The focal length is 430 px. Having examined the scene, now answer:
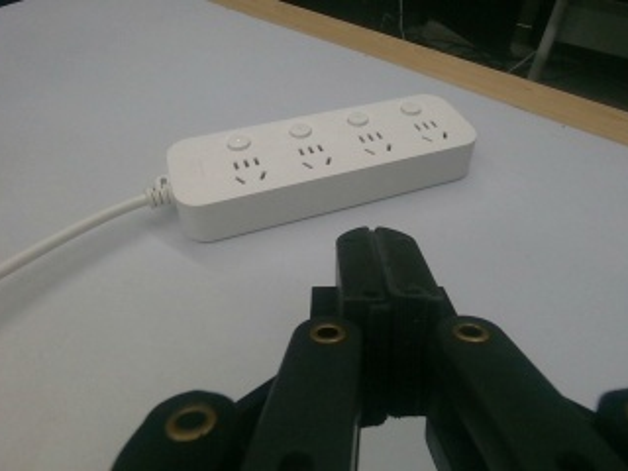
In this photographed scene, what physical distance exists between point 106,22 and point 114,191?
1.018ft

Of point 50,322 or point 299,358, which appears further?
point 50,322

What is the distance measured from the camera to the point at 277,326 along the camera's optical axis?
22.3 cm

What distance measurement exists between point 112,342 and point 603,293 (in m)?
0.269

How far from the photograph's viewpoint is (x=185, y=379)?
203 millimetres

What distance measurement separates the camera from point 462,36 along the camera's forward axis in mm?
1930

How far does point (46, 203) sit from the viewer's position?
11.25 inches

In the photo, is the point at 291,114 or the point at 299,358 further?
the point at 291,114

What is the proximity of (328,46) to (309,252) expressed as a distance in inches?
11.46

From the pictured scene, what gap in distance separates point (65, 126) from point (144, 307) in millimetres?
204

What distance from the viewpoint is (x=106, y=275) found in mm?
246

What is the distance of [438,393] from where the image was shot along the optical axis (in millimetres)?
69

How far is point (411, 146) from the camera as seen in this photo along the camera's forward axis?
0.919 feet

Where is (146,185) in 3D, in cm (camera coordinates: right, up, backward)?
(-11.6, 3.5, -29.9)

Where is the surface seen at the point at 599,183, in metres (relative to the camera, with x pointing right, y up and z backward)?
(0.209, 0.038, -0.305)

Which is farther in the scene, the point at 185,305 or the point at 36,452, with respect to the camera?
the point at 185,305

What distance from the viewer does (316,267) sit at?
251 mm

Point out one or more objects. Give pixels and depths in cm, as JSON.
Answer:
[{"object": "power strip", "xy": [322, 165], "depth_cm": 26.7}]
